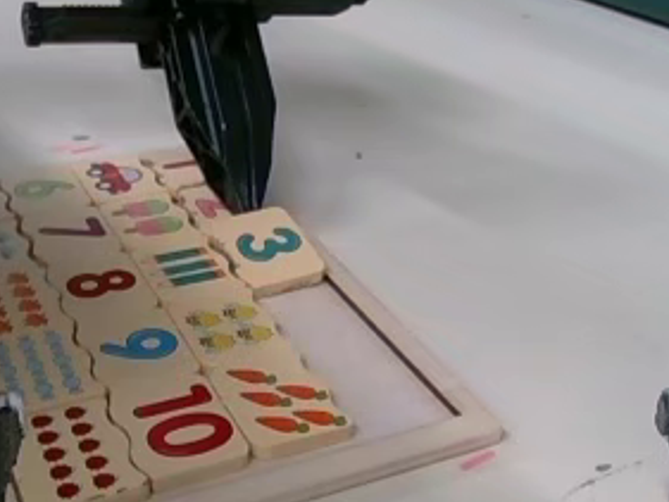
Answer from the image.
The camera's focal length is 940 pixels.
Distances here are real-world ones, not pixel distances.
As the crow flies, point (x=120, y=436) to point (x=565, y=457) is 0.11 metres.
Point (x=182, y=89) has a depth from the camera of 0.32 metres.
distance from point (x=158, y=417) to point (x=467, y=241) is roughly 0.14 metres
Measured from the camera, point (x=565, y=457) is 0.24 metres away.
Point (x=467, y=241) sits 0.33 metres from the camera.
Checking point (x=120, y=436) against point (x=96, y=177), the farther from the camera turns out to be point (x=96, y=177).
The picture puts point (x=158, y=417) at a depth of 0.23 metres.
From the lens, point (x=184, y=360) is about 0.25 metres away.
